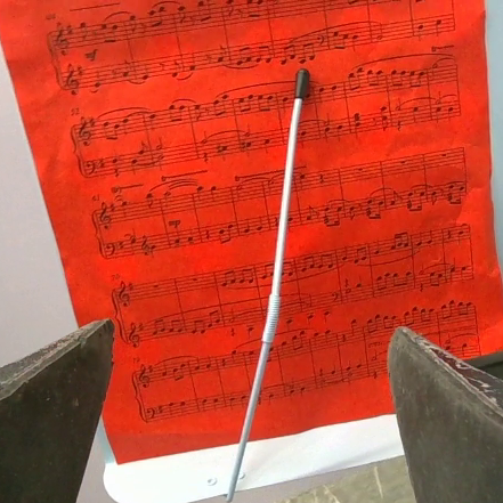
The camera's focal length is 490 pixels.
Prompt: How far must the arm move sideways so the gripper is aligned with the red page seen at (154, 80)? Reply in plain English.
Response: In the left-right direction, the red page seen at (154, 80) is displaced from the claw by 4.6 centimeters left.

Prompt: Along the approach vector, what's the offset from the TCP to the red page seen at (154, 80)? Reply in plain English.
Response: For the fingertips to be even with the red page seen at (154, 80), the arm must advance 12.3 centimeters.

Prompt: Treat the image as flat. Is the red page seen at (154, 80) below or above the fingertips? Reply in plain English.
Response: In the image, the red page seen at (154, 80) is above the fingertips.

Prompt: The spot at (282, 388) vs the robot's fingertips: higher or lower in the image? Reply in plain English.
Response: In the image, the spot at (282, 388) appears lower than the robot's fingertips.

